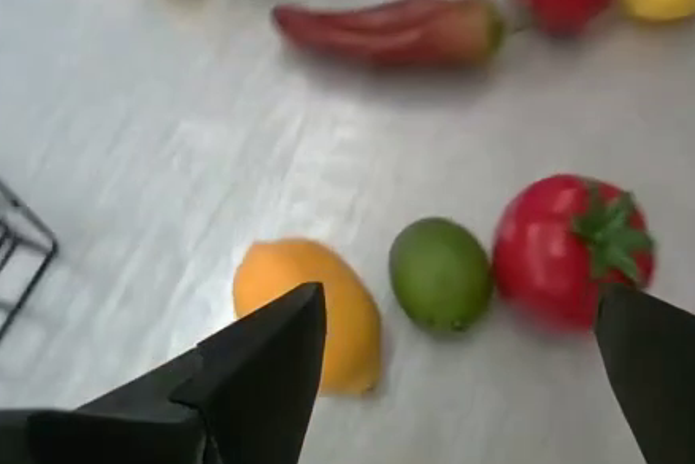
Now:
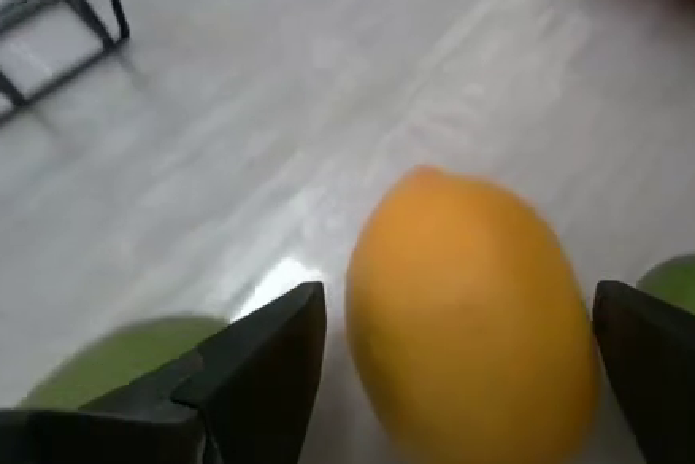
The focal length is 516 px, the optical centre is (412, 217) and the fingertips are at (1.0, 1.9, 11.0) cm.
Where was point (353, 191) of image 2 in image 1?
[228, 270]
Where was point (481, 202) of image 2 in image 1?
[290, 251]
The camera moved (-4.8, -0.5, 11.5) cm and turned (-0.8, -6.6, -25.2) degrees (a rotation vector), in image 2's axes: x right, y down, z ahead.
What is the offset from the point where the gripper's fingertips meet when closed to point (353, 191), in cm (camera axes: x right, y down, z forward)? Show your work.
Match in image 1: (228, 270)
Lens distortion: small
Without the rotation = (228, 270) rotated by (0.8, 6.6, 25.2) degrees = (288, 193)
Disparity in x = 288 − 353 = -65 px
Pixels from centre = 288 − 412 = -124 px
Depth = (focal length × move right − pixels from centre × move ahead) ÷ disparity = (516 × (-4.8) − (-124) × 11.5) ÷ (-65) = (-2476.8 − (-1426)) ÷ (-65) = -1050.8 ÷ (-65) = 16.2 cm
Right of the camera = (x − centre x) × depth ÷ focal length = (353 − 412) × 16.2 ÷ 516 = -1.9 cm
Down from the camera = (y − centre y) × depth ÷ focal length = (191 − 217) × 16.2 ÷ 516 = -0.8 cm
Offset = (right, down, depth) − fingertips = (-1.9, -0.8, 16.2) − (1.0, 1.9, 11.0) = (-2.9, -2.7, 5.2) cm
Would closing now pinch that exact spot? no
